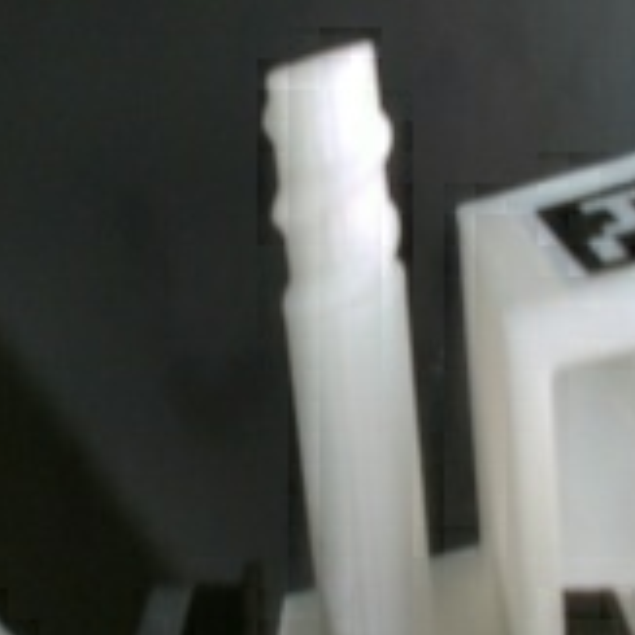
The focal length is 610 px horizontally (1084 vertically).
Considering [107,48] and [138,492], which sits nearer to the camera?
[107,48]

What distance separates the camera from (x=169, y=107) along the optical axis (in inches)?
5.68

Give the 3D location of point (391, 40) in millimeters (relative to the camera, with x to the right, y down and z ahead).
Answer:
(18, -38, 147)

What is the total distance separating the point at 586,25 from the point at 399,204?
54mm

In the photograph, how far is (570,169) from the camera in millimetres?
158

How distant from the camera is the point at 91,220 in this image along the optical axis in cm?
14.7

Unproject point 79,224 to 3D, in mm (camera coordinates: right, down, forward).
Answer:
(-55, -12, 147)

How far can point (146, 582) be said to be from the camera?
16.6 cm

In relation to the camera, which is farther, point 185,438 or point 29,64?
point 185,438

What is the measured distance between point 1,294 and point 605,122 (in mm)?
151

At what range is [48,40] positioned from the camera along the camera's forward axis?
0.454ft

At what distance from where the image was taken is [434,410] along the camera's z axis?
16.7 cm

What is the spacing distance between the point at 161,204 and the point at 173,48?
21 mm

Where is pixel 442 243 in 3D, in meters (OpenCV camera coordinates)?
(0.032, -0.011, 0.158)

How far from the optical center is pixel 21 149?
0.466 feet

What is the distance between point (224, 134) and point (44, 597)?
8.2cm

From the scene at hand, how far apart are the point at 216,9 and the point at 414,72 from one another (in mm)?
48

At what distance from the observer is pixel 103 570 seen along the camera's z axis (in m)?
0.164

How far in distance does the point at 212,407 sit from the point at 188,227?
27mm

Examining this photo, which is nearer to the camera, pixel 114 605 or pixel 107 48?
pixel 107 48

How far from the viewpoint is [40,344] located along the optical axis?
0.495 ft
